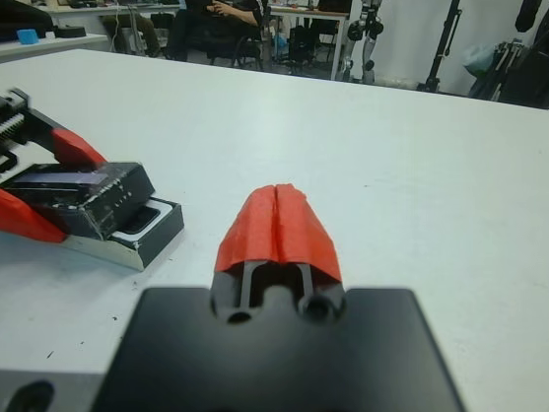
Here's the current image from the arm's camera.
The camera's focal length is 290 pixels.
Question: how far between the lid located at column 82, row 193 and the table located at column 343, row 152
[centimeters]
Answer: About 28 cm apart.

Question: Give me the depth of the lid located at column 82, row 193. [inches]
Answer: Its depth is about 7 in.

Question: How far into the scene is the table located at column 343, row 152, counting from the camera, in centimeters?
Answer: The camera is 37 cm from the table located at column 343, row 152.

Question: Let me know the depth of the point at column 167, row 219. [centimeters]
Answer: Around 20 cm.

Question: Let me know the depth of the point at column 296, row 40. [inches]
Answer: That's 139 in.

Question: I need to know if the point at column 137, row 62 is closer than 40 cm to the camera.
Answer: no

